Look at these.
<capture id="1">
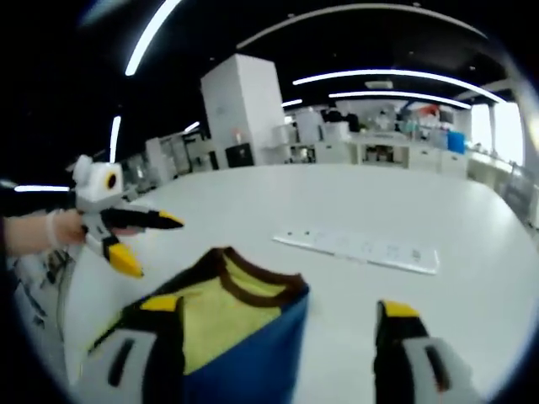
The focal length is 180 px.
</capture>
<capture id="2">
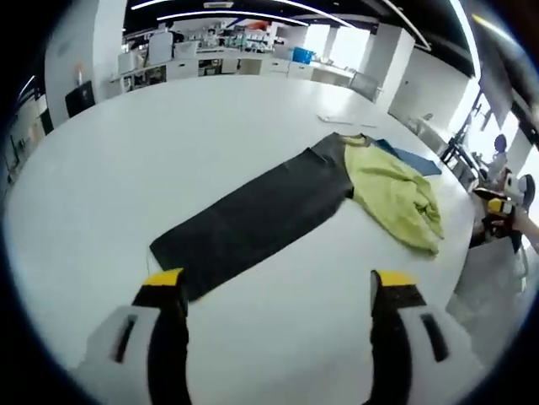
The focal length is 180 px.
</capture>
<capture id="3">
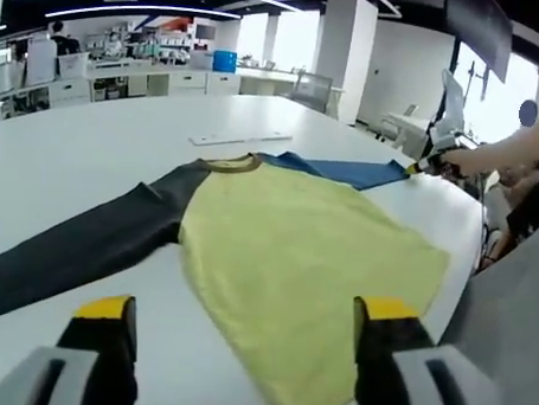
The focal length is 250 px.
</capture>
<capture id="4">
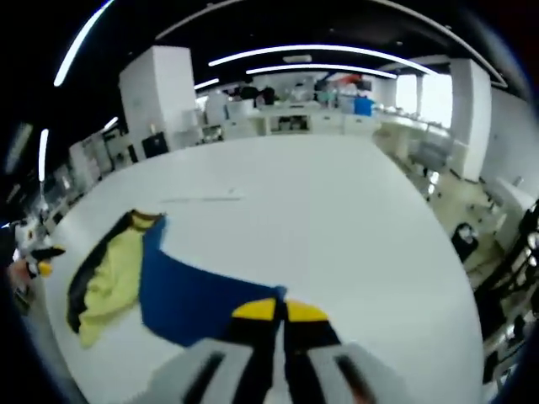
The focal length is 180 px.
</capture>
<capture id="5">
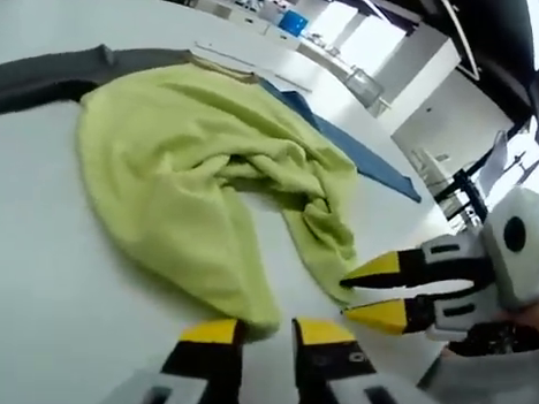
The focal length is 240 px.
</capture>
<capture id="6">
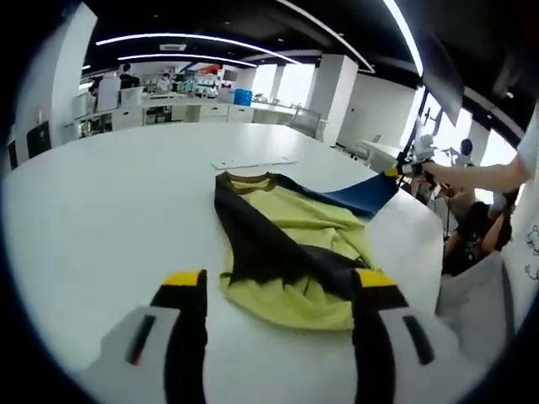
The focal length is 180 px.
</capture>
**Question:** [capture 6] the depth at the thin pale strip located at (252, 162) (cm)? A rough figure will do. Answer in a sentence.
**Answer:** I'd estimate 52 centimeters.

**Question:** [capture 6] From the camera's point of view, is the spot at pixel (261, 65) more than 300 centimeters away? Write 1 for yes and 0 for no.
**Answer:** 1

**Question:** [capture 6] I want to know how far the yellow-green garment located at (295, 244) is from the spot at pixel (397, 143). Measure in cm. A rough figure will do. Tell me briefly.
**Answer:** Around 507 centimeters.

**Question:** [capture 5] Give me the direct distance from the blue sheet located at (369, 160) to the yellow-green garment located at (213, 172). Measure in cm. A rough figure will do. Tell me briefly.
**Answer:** Looks like 37 centimeters.

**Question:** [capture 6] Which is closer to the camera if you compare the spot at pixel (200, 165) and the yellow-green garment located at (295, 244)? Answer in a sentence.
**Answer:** That's the yellow-green garment located at (295, 244).

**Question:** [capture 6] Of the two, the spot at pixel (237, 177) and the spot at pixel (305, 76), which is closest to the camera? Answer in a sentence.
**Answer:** The spot at pixel (237, 177) is nearer.

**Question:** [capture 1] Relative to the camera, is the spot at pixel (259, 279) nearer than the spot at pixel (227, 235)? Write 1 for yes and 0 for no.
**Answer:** 1

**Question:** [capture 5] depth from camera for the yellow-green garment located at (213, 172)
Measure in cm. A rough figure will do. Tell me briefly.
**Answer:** 15 centimeters or so.

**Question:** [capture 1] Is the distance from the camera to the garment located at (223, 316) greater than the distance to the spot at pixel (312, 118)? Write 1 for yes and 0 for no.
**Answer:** 0

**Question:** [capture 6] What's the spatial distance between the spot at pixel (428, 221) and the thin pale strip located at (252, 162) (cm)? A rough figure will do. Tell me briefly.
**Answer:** Somewhere around 66 centimeters.

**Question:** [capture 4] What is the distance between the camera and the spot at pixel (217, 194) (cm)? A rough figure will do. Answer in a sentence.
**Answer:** I'd estimate 43 centimeters.

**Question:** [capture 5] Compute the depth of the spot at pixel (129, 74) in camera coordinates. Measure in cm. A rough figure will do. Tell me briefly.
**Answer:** 20 centimeters, roughly.

